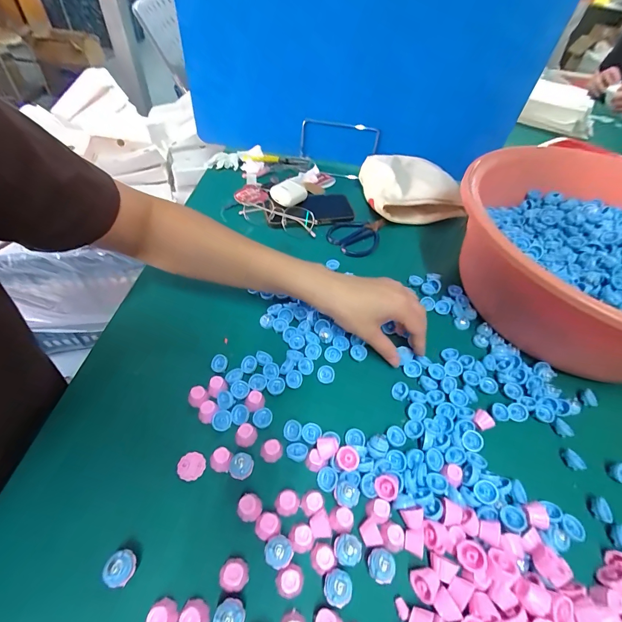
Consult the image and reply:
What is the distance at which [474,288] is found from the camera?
0.424 metres

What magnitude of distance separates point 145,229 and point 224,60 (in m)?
0.470

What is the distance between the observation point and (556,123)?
0.949 meters

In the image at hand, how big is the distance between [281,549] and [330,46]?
0.679 metres

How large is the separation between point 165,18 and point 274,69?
88.4cm

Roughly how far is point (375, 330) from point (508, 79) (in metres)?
0.605

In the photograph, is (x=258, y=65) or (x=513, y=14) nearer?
(x=513, y=14)

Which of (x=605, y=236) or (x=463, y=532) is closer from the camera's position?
(x=463, y=532)

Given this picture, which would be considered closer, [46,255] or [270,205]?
[270,205]

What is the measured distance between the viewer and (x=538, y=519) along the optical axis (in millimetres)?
259

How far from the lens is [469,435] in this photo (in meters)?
0.312

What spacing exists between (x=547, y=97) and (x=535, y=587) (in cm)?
132.8

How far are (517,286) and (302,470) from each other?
27.9cm

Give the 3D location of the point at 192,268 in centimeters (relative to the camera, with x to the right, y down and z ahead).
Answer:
(-12.6, -4.4, 34.0)

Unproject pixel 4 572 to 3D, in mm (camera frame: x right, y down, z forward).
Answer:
(-250, 214, 245)

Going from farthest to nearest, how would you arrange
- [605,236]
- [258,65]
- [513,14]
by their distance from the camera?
[258,65] → [513,14] → [605,236]

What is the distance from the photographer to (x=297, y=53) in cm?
56.5

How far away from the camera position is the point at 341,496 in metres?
0.256

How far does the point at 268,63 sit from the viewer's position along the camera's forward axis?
23.29 inches

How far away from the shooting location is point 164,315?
387 mm

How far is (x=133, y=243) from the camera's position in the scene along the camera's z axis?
1.072ft

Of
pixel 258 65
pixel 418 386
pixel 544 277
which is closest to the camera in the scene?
pixel 544 277

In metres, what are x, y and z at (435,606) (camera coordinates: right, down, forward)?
(0.091, 0.215, 0.217)
